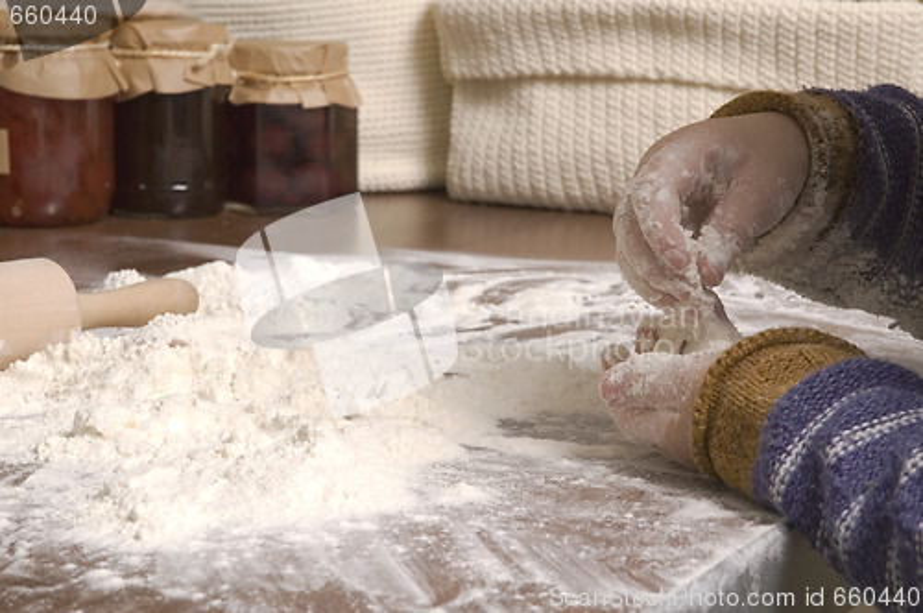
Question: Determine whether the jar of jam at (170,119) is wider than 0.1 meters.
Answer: no

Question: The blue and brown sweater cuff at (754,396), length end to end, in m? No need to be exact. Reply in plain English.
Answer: I make the blue and brown sweater cuff at (754,396) about 0.07 meters.

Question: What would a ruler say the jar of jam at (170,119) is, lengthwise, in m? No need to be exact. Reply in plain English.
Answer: around 0.13 meters

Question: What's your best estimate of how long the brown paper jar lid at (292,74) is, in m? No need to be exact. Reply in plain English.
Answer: About 0.08 meters, I think.

